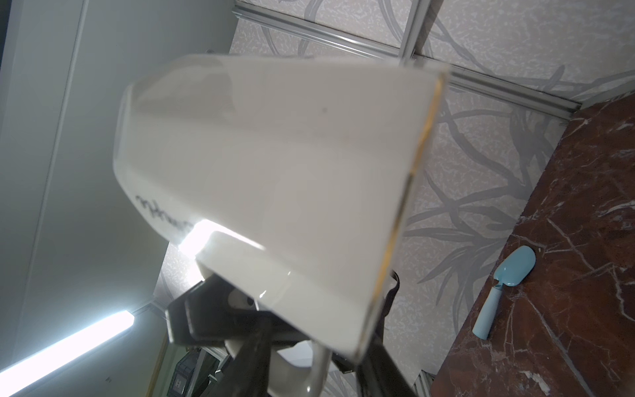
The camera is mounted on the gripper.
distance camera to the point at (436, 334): 63.3 cm.
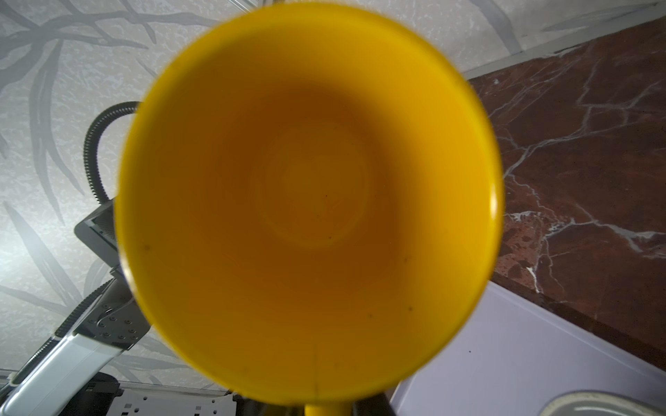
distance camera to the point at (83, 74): 51.5 cm.
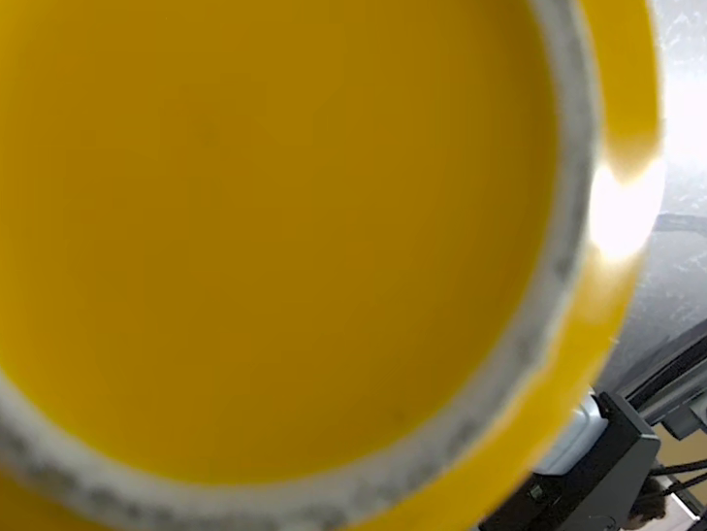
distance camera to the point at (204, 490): 5.0 cm.
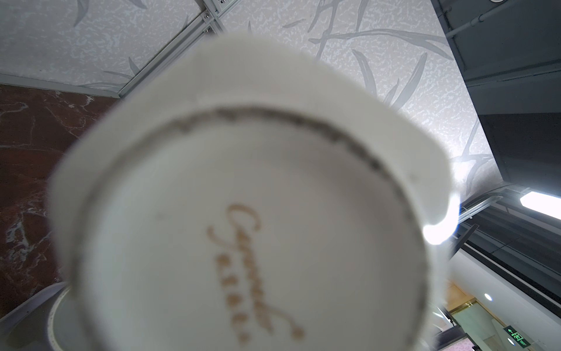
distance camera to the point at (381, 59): 65.2 cm.
